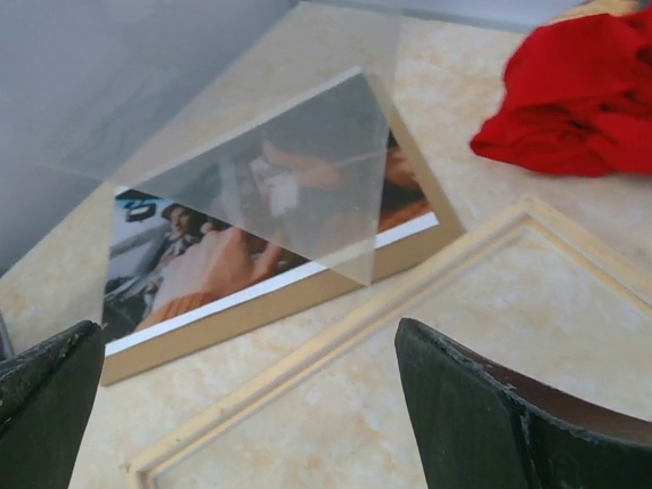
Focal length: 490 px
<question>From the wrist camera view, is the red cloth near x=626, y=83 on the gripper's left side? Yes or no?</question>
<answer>no</answer>
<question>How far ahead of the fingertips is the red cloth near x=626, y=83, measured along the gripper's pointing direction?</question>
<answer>roughly 27.6 cm</answer>
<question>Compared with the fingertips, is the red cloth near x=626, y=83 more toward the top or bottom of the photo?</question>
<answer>top</answer>
